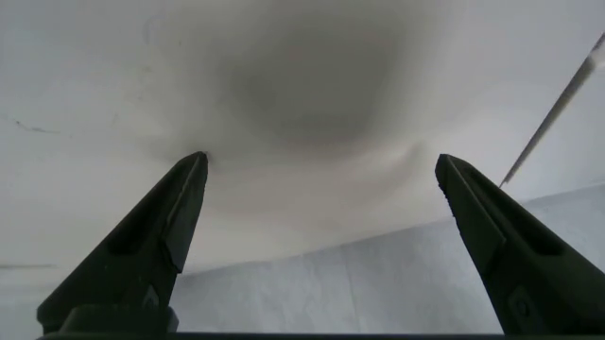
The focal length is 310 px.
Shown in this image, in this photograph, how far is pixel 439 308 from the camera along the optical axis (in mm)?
555

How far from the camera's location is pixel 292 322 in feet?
2.239

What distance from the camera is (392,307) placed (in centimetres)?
59.3

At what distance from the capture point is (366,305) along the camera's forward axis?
618 millimetres

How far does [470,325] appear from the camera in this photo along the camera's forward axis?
530 mm

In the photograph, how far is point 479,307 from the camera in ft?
1.729

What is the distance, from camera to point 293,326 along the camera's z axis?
0.684 m

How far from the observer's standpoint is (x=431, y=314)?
1.836ft

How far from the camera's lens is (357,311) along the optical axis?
623 millimetres
